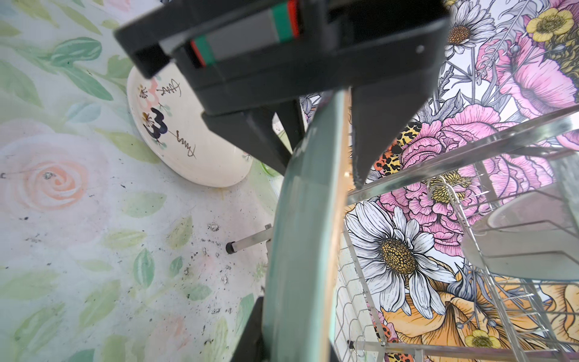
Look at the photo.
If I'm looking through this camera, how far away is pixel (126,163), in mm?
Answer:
Roughly 229 mm.
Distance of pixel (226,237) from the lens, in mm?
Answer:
Approximately 303 mm.
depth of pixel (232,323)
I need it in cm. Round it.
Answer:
The depth is 27 cm.
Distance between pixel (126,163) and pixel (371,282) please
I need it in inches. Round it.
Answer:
I'd say 27 in.
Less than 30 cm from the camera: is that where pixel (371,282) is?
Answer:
no
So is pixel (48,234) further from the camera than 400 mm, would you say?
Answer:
no
